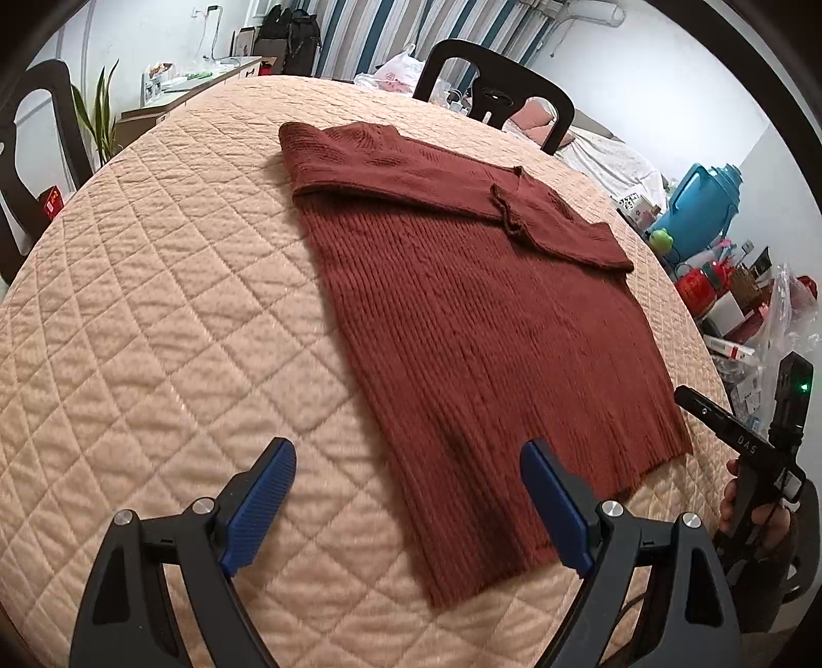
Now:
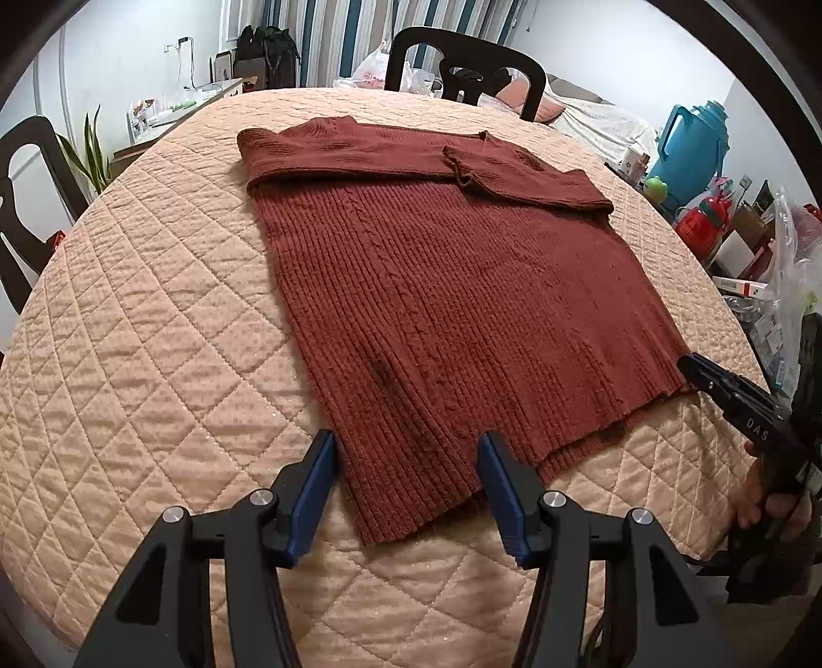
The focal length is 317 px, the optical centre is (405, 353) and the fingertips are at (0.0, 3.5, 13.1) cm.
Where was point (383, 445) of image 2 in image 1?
[455, 516]
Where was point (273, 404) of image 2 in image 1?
[341, 471]
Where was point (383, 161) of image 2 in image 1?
[435, 190]
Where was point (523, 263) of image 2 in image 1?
[563, 328]
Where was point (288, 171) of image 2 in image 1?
[343, 186]
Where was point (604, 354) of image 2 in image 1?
[623, 426]
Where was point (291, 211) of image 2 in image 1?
[345, 235]
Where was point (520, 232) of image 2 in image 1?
[559, 292]
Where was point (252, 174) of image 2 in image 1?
[300, 180]
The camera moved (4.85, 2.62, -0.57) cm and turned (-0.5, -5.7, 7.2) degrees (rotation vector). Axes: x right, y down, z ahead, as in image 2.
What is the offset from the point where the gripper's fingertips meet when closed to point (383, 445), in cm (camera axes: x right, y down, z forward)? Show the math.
Same point in image 1: (455, 516)
Lens distortion: large, but it has little effect on this depth
With the camera's turn undone = (455, 516) rotated by (0.5, 5.7, -7.2) degrees = (508, 507)
Parallax in x = 508 − 383 = 125 px
Pixels from centre = 508 − 405 = 103 px
Depth = (focal length × move right − pixels from centre × move ahead) / parallax = (317 × 4.85 − 103 × (-0.57)) / 125 = (1537.45 − (-58.71)) / 125 = 1596.16 / 125 = 12.8 cm
Right of the camera = (x − centre x) × depth / focal length = (383 − 405) × 12.8 / 317 = -0.9 cm
Down from the camera = (y − centre y) × depth / focal length = (445 − 353) × 12.8 / 317 = 3.7 cm
From the fingertips = (right, down, depth) − fingertips = (-0.9, 3.7, 12.8) − (0.0, 3.5, 13.1) = (-0.9, 0.2, -0.3) cm
Is that point where the fingertips would close? yes
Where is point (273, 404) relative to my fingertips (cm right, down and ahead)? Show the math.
Same point in image 1: (341, 471)
Lens distortion: small
With the camera's turn undone = (341, 471) rotated by (0.5, 5.7, -7.2) degrees = (388, 471)
Parallax in x = 388 − 273 = 115 px
Pixels from centre = 388 − 405 = -17 px
Depth = (focal length × move right − pixels from centre × move ahead) / parallax = (317 × 4.85 − (-17) × (-0.57)) / 115 = (1537.45 − 9.69) / 115 = 1527.76 / 115 = 13.3 cm
Right of the camera ≈ -5.9 cm
Down from the camera ≈ 2.3 cm
From the fingertips = (right, down, depth) − fingertips = (-5.9, 2.3, 13.3) − (0.0, 3.5, 13.1) = (-5.9, -1.2, 0.2) cm
Is that point where the fingertips would close? no
